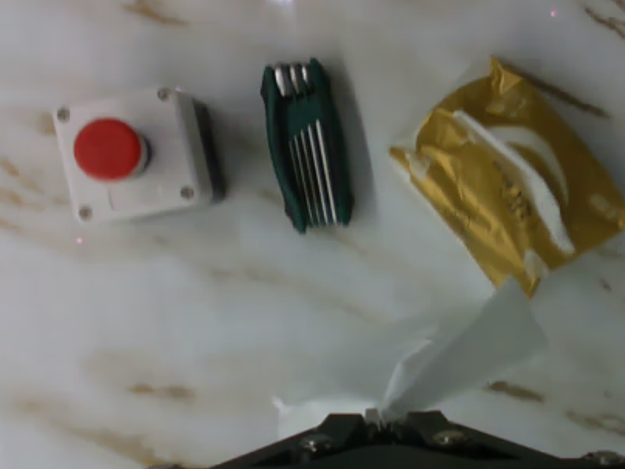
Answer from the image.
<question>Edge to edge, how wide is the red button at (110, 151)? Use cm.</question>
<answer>3.4</answer>
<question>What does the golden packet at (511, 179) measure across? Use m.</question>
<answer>0.119</answer>
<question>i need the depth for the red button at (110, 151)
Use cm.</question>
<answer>36.6</answer>
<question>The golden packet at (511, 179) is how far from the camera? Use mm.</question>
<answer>400</answer>
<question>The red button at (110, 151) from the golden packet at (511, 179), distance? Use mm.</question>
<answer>217</answer>
